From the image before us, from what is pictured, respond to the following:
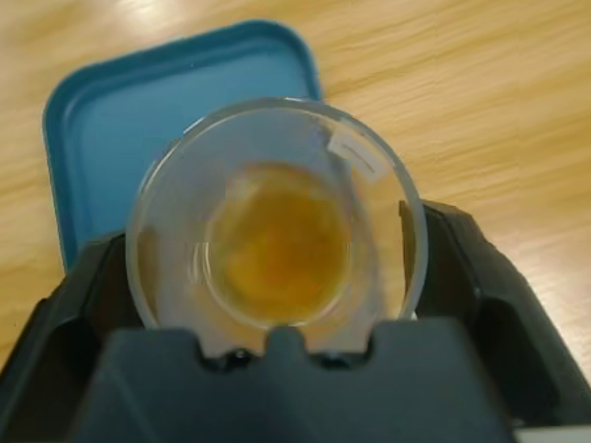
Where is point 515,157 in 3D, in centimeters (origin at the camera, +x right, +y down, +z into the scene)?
(12.6, -3.6, 23.2)

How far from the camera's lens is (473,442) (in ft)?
0.14

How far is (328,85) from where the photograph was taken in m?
0.25

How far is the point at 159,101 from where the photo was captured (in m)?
0.25

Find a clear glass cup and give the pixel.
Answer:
[374, 169]

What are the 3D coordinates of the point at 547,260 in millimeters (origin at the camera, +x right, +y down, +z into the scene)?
(140, 22, 222)

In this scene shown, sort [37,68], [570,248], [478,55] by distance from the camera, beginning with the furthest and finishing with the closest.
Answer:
[37,68] → [478,55] → [570,248]

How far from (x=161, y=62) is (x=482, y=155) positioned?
0.21 metres

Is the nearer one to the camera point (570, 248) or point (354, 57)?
point (570, 248)

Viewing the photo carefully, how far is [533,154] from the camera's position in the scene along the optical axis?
23.2 centimetres

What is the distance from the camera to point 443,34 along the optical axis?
0.811ft

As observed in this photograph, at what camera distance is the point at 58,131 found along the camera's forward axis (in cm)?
25.6

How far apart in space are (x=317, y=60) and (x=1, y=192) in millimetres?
227

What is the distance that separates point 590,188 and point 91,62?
319mm

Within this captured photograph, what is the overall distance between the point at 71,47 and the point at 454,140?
25.9cm

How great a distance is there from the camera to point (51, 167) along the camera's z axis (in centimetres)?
24.5

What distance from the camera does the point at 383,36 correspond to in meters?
0.25

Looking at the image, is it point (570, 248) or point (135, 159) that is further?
point (135, 159)
